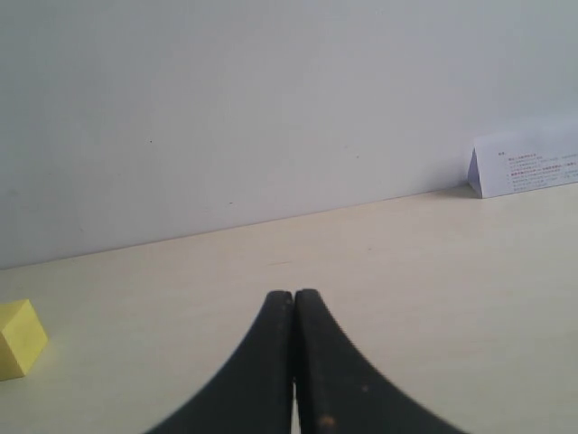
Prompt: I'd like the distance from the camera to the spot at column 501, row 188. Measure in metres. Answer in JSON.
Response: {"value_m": 0.641}

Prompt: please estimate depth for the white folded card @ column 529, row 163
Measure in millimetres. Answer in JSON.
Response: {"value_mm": 645}

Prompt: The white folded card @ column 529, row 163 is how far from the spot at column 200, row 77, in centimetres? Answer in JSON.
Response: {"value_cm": 48.3}

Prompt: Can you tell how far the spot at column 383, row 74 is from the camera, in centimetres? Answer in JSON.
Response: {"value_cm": 63.6}

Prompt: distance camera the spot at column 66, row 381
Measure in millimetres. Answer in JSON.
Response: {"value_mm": 416}

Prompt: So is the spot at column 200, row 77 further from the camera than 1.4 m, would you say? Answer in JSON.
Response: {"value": false}

